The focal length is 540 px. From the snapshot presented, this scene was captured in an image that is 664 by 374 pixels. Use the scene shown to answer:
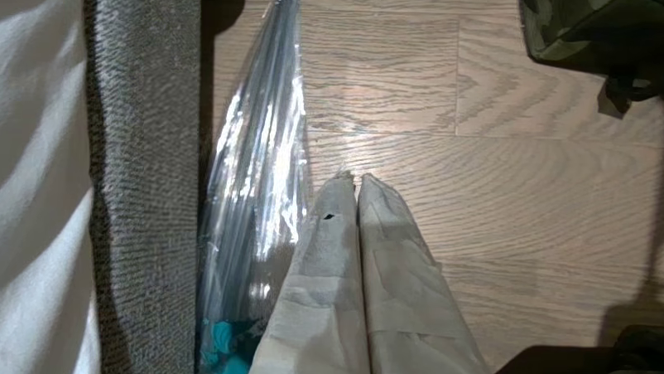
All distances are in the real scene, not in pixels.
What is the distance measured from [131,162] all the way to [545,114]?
18.12 inches

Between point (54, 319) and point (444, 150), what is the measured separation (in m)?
0.461

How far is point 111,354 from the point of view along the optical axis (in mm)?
275

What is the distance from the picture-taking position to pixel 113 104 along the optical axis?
0.277m

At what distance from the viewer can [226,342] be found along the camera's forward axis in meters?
0.496

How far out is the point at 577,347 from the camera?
602 millimetres

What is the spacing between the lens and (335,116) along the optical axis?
59.5 cm

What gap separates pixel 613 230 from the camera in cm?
59.6

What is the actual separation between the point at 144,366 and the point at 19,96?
19.4cm

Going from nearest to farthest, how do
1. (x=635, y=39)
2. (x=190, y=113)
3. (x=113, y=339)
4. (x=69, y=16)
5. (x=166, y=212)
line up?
(x=69, y=16) → (x=113, y=339) → (x=166, y=212) → (x=190, y=113) → (x=635, y=39)

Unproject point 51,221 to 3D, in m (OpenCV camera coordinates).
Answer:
(-0.117, 0.014, 0.215)

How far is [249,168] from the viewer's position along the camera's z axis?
0.555 m

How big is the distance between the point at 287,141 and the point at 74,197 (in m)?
0.343

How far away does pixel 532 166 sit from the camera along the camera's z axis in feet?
1.954

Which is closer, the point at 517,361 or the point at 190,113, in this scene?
the point at 190,113

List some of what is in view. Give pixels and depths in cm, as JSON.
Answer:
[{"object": "bag", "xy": [569, 4], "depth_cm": 52.0}]

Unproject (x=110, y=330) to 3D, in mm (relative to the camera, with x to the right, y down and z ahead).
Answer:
(-120, 77, 276)

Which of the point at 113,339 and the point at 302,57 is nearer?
the point at 113,339
